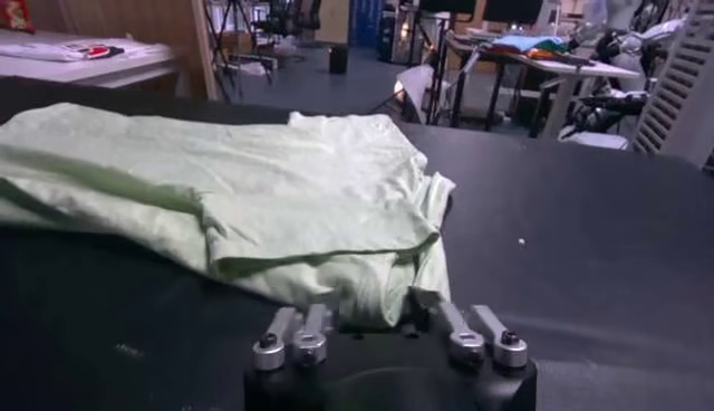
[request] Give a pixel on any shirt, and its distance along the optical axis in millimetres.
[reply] (279, 190), 367 mm
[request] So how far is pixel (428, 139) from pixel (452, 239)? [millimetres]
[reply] 257 mm
